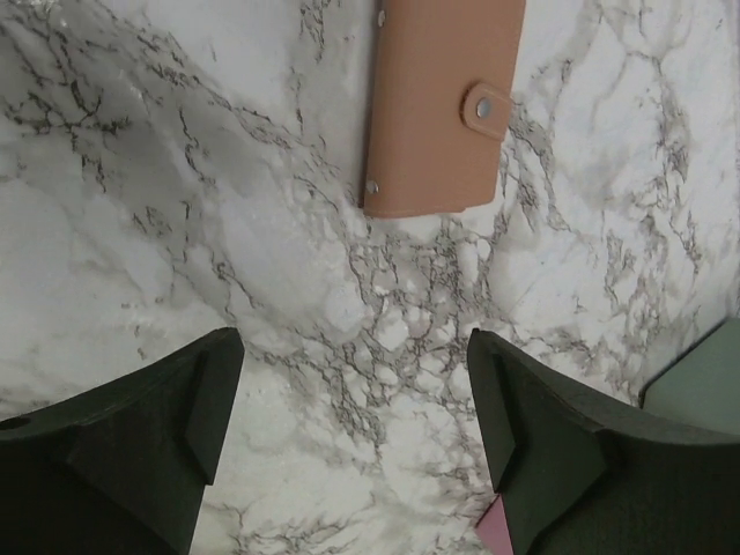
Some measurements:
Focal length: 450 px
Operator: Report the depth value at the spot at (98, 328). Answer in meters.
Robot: 0.197 m.
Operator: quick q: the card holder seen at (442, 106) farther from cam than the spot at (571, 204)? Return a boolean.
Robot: False
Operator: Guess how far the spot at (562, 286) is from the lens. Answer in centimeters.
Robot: 36.5 cm.
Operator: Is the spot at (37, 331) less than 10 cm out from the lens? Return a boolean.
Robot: False
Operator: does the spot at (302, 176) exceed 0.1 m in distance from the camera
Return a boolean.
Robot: True
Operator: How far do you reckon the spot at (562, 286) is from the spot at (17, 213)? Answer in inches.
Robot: 13.7 in.
